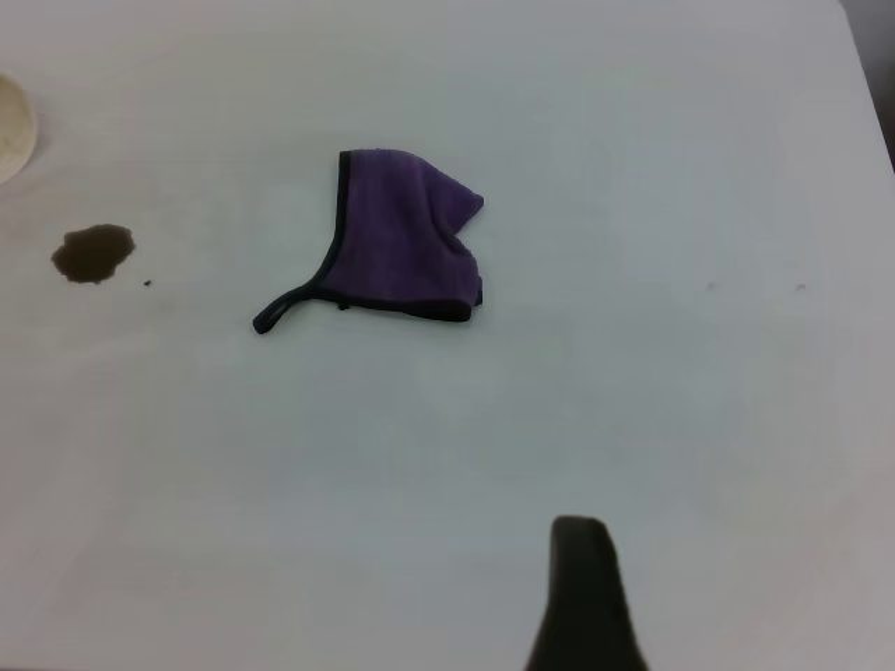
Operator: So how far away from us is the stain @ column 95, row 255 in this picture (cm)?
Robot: 58.4 centimetres or so.
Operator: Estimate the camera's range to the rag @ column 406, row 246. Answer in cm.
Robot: That's 57.9 centimetres.
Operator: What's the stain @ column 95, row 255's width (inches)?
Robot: The stain @ column 95, row 255: about 2.1 inches.
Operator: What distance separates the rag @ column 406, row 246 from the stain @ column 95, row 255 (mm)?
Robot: The distance is about 211 millimetres.
